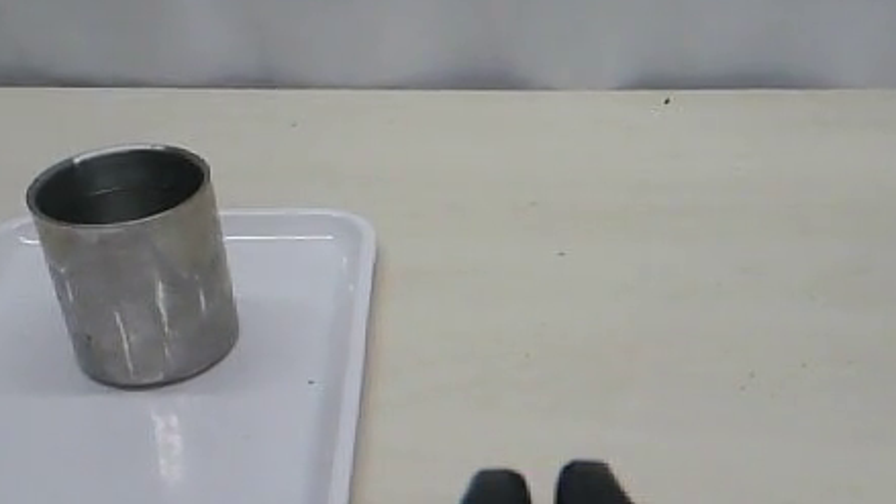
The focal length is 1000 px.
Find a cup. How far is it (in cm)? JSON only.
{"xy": [103, 243], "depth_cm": 39.6}
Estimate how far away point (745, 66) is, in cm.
71.2
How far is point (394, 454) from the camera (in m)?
0.408
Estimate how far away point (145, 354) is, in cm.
43.0
